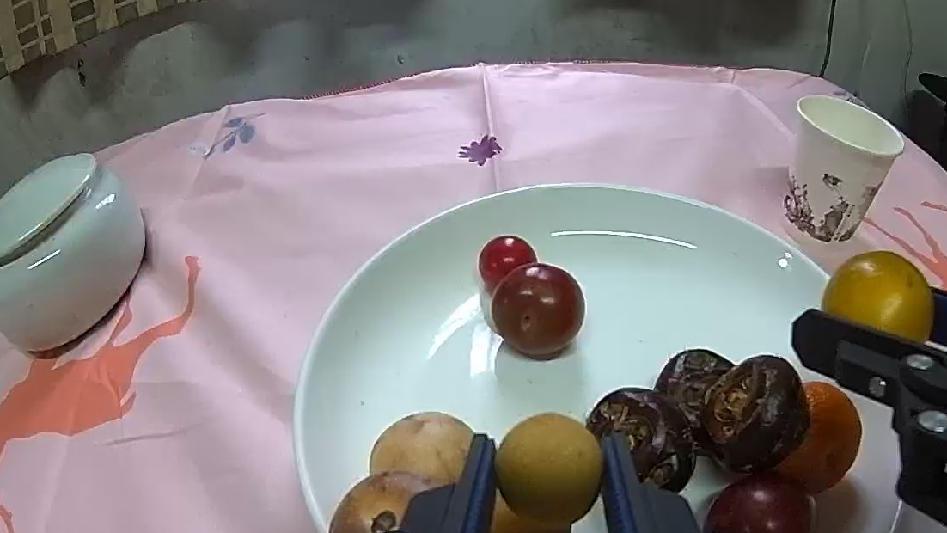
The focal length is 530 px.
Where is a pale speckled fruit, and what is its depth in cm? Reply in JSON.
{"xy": [547, 460], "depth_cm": 10.8}
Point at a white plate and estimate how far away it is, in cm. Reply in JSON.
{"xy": [672, 274], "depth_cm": 27.6}
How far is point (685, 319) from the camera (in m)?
0.260
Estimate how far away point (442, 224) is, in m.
0.265
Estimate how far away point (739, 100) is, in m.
0.434
